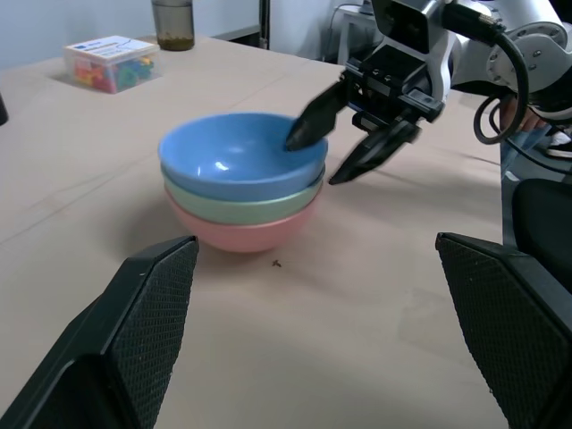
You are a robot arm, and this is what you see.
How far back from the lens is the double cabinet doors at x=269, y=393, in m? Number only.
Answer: Not visible
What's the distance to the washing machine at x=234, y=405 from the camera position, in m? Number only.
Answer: Not in the image
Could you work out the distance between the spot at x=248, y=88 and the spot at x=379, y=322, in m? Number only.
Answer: 0.490
